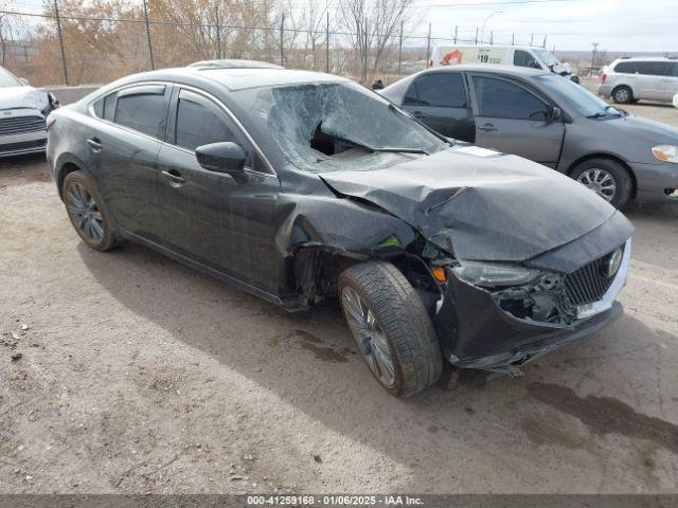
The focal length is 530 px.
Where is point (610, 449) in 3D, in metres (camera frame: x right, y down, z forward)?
(1.32, 0.95, 2.58)

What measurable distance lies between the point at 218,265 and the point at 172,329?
1.78 ft

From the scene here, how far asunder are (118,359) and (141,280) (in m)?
1.17

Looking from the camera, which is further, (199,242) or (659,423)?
(199,242)

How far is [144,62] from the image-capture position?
1712 cm

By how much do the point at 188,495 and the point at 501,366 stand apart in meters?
1.61

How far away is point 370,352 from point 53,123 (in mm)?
3883

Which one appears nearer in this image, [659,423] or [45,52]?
[659,423]

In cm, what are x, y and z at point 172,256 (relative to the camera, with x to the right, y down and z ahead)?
(-129, 2, 408)

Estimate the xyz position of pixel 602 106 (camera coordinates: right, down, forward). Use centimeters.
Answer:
(329, -185, 661)

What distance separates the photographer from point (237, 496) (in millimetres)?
2326

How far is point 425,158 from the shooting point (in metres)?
3.55

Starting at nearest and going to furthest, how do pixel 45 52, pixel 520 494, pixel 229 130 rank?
pixel 520 494, pixel 229 130, pixel 45 52

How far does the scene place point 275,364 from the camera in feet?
10.7

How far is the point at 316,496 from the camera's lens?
2.34 m

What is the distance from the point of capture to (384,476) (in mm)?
2430

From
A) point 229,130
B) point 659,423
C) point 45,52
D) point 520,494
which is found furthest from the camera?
point 45,52

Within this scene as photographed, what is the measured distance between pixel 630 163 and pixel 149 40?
46.5 ft

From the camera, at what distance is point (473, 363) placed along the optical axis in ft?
8.61

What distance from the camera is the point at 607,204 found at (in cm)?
326

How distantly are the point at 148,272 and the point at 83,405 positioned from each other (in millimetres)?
1785

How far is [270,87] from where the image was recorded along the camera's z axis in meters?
3.74

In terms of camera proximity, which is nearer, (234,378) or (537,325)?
(537,325)
